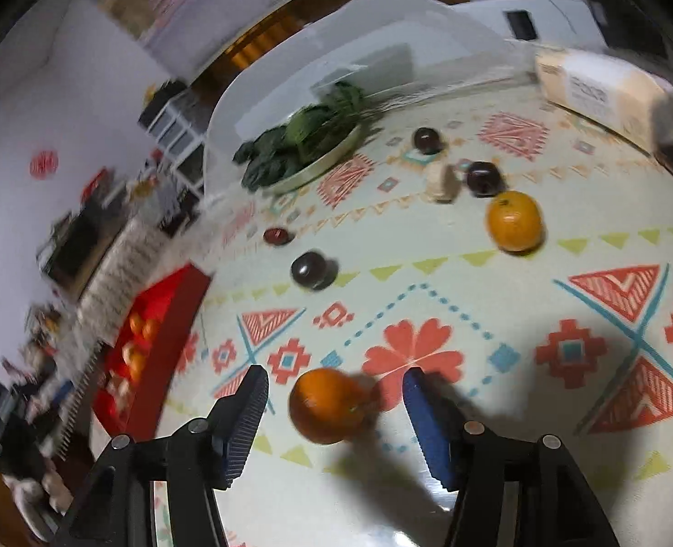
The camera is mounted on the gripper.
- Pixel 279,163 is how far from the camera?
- 32.9 cm
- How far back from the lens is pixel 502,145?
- 19.3 cm
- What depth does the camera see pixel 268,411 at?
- 16.1 cm
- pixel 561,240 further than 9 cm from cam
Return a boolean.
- True
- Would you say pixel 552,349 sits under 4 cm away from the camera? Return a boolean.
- False
